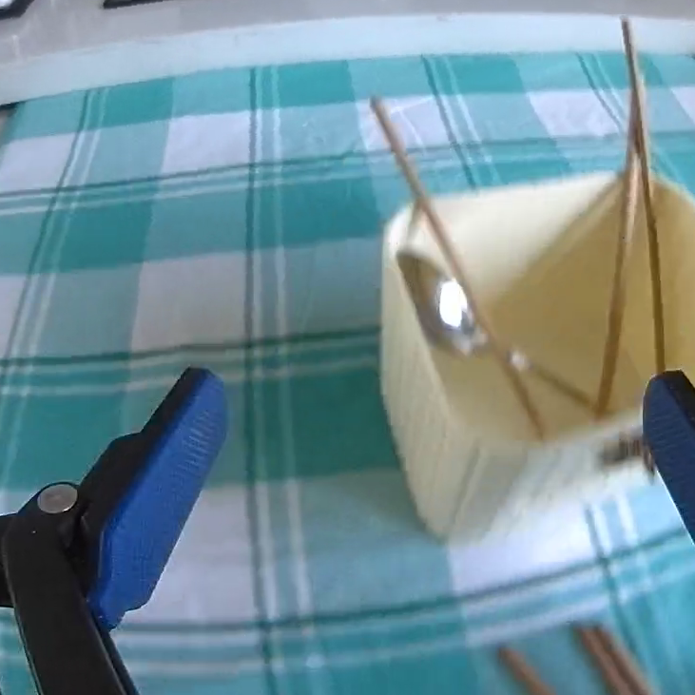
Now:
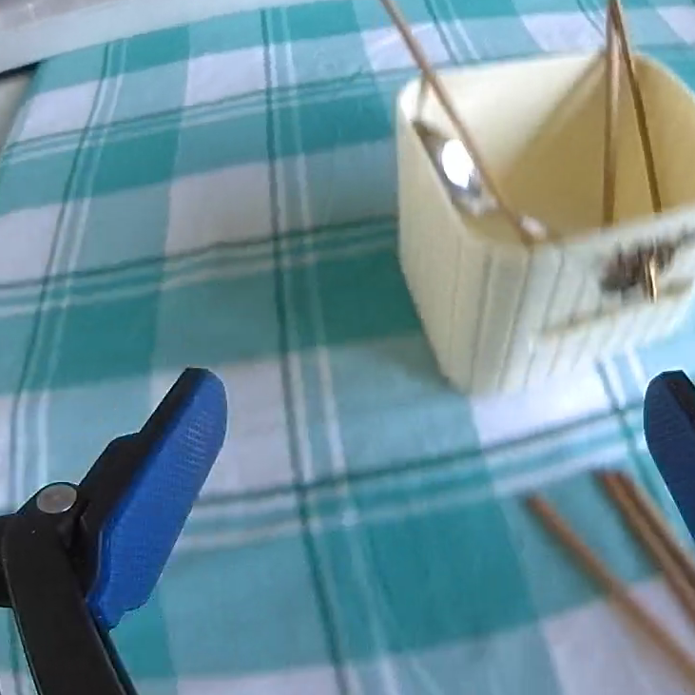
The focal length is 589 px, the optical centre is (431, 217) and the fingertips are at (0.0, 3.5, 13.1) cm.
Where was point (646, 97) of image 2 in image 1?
[662, 226]
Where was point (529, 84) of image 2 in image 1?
[532, 211]
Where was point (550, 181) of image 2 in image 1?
[546, 317]
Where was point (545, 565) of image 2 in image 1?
out of view
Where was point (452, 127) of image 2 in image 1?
[443, 258]
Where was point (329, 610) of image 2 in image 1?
out of view
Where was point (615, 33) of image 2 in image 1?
[635, 155]
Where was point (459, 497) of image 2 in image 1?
[429, 646]
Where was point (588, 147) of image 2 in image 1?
[592, 289]
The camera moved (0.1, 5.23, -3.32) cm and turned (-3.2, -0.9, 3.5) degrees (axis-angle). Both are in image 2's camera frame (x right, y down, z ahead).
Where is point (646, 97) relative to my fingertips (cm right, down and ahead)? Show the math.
In image 1: (662, 226)
Lens distortion: too large to triangulate
Estimated depth ~ 32.5 cm
Right of the camera ~ 12.7 cm
Down from the camera ~ -7.1 cm
Offset = (right, down, depth) - fingertips = (12.7, -7.1, 32.5) - (0.0, 3.5, 13.1) = (12.7, -10.6, 19.4) cm
If I closed now, would that point be between the fingertips? no
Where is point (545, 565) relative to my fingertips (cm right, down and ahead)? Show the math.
In image 1: out of view, so can't triangulate
Estimated depth ~ 24.8 cm
Right of the camera ~ 5.5 cm
Down from the camera ~ 17.0 cm
Offset = (right, down, depth) - fingertips = (5.5, 17.0, 24.8) - (0.0, 3.5, 13.1) = (5.5, 13.5, 11.7) cm
If I closed now, would that point be between the fingertips? no
